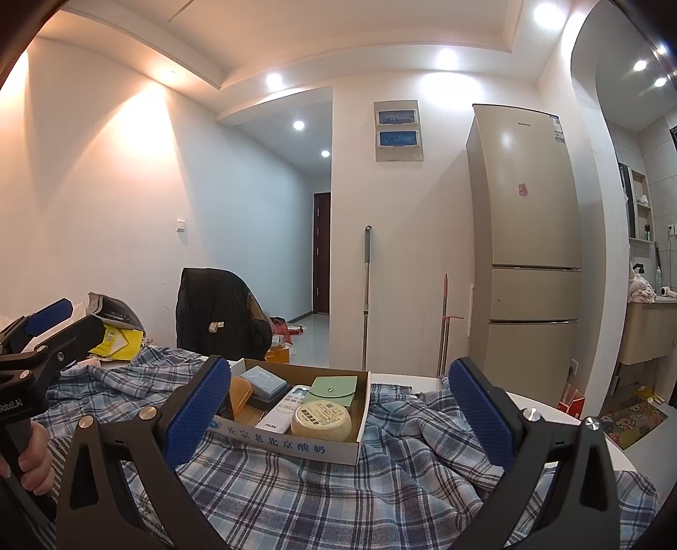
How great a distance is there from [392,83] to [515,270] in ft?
5.249

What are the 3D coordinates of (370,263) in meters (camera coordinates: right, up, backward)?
(0.213, 0.125, -1.669)

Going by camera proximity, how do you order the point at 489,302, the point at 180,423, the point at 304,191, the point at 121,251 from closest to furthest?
the point at 180,423
the point at 489,302
the point at 121,251
the point at 304,191

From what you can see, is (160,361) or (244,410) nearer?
(244,410)

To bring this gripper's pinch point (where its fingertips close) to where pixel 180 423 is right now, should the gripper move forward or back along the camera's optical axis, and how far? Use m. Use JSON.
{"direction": "back", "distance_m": 0.066}

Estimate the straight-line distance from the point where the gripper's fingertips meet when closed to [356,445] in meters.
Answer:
0.176

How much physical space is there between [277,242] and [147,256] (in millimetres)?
2058

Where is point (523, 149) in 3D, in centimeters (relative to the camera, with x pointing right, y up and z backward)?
(88.8, 63.4, -88.4)

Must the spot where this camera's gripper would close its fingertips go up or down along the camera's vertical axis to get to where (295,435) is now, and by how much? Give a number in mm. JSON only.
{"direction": "down", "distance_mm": 132}

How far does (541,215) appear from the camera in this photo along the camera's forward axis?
891 millimetres

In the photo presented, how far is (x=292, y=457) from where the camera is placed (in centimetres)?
25.6

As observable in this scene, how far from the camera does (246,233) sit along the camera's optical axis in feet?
9.274

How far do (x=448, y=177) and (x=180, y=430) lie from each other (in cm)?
176.5

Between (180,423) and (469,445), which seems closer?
(180,423)

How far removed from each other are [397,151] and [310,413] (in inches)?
67.12

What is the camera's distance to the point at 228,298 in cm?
147.8

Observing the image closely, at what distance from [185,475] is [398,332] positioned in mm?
1543

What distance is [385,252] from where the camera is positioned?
1638 mm

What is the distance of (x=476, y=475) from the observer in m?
0.175

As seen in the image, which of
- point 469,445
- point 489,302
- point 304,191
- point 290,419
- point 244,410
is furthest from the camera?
point 304,191

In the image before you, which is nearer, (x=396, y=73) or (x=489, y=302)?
(x=489, y=302)

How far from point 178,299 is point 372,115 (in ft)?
6.039

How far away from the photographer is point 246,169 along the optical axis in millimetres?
2700

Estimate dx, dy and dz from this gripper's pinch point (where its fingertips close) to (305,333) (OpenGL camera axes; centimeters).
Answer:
(-42.8, -65.0, -333.1)

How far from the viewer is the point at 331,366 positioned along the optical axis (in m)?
1.776

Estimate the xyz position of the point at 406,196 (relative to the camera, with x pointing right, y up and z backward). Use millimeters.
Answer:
(448, 554, -1576)

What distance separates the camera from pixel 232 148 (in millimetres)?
2402
